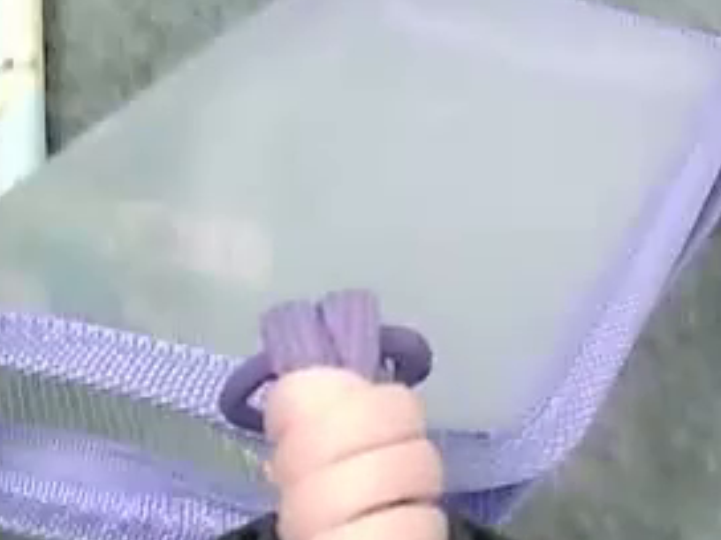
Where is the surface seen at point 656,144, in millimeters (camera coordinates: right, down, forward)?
(86, -37, 343)

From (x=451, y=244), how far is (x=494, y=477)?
0.156 m

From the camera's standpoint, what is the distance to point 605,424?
295mm

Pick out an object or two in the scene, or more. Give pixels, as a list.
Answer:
- pink-and-purple zip cord (351, 475)

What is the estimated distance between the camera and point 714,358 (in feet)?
1.018

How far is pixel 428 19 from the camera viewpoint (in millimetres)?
359

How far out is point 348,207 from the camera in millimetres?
318

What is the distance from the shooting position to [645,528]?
281 millimetres

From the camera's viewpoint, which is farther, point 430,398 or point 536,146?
point 536,146

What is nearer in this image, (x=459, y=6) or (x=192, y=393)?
(x=192, y=393)

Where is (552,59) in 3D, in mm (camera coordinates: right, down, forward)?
(57, -63, 356)

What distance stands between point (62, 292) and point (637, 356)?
14.4cm

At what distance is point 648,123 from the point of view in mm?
347

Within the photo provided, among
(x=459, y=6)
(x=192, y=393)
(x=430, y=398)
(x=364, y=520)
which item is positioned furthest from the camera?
(x=459, y=6)

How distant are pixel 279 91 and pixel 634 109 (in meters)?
0.104

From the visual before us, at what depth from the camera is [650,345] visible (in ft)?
1.014

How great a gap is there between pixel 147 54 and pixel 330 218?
7.2 cm

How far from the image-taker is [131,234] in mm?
302
